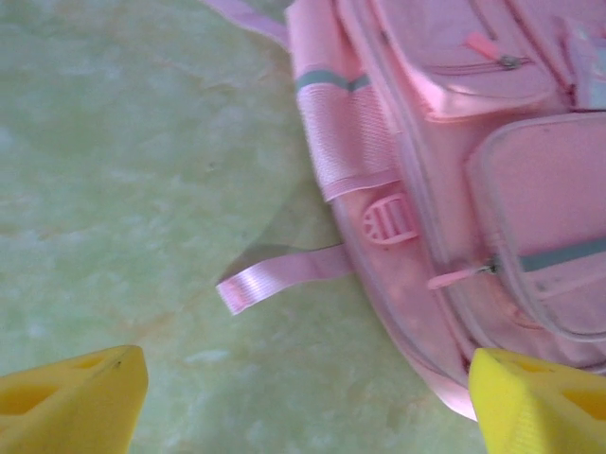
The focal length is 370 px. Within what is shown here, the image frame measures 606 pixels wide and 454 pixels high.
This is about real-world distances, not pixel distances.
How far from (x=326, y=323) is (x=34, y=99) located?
27.0 centimetres

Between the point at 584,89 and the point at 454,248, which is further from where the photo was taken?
the point at 584,89

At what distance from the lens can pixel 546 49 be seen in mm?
297

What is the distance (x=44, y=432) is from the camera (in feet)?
0.20

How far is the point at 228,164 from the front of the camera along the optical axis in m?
0.30

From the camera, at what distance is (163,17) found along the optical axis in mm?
307

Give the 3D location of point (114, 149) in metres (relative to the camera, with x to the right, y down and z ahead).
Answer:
(-0.139, -0.057, 0.272)

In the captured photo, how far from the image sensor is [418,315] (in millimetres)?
255

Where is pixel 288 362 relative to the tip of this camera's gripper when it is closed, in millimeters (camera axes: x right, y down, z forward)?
(-12, 71, 181)

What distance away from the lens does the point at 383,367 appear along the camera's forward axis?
0.976 ft

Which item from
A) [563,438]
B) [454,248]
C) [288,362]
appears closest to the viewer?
[563,438]

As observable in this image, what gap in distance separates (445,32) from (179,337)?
299 mm

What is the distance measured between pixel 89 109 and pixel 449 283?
0.28 m

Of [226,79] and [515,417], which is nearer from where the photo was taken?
[515,417]

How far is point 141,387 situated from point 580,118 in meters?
0.33

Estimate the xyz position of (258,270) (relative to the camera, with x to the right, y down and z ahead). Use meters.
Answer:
(-0.032, 0.032, 0.269)

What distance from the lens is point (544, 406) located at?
66 millimetres

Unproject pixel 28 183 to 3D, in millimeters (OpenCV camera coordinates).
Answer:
(-186, -30, 250)

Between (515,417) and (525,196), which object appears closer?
(515,417)

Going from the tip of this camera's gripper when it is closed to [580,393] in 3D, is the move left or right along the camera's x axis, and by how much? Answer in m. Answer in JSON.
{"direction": "right", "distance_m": 0.052}

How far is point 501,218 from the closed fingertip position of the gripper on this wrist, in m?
0.18

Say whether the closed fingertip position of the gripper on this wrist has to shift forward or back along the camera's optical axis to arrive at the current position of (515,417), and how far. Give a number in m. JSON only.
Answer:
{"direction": "back", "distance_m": 0.020}

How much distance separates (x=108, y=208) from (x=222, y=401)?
157 millimetres

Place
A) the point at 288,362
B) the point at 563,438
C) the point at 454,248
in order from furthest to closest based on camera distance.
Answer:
the point at 288,362, the point at 454,248, the point at 563,438

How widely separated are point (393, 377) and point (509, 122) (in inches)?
8.36

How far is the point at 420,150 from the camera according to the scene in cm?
24.9

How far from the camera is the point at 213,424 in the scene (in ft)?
0.83
